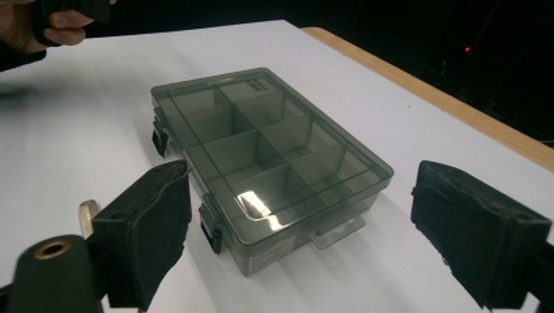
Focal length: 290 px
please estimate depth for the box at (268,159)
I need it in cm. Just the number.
24.7
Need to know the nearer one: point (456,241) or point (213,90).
point (456,241)
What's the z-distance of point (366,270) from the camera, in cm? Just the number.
20.6
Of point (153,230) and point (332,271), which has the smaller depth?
point (153,230)
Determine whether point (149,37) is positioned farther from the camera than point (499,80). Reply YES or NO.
NO
